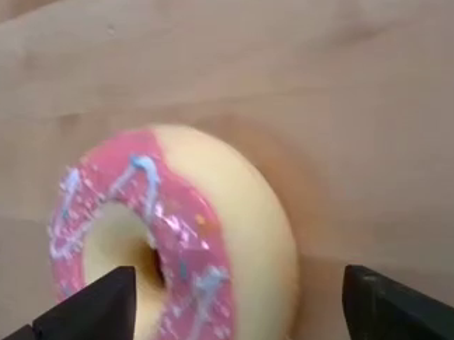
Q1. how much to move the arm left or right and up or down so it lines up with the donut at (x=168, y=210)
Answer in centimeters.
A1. Roughly 1.8 cm left and 1.5 cm up.

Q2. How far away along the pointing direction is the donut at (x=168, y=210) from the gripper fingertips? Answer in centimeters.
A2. Still 1.0 cm.

